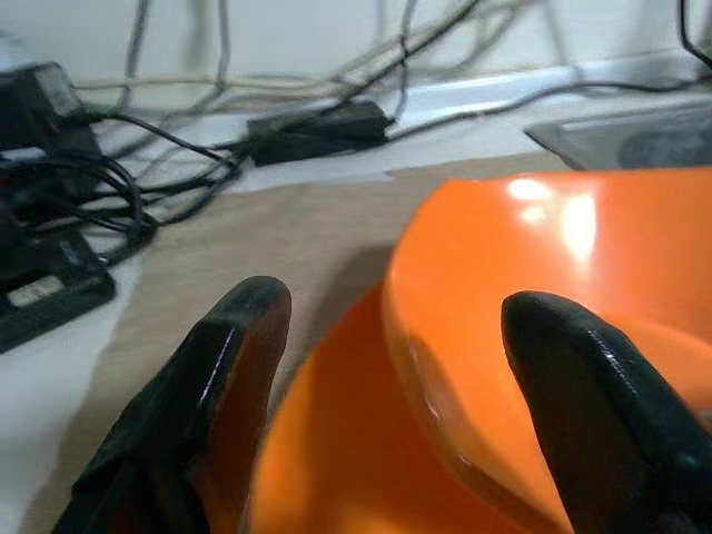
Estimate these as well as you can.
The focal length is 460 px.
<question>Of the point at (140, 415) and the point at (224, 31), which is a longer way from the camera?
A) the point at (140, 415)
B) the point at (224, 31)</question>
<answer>B) the point at (224, 31)</answer>
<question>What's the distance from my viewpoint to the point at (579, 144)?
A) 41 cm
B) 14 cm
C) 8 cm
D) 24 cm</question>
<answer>A) 41 cm</answer>
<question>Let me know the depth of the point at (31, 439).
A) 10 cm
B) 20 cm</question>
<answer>B) 20 cm</answer>
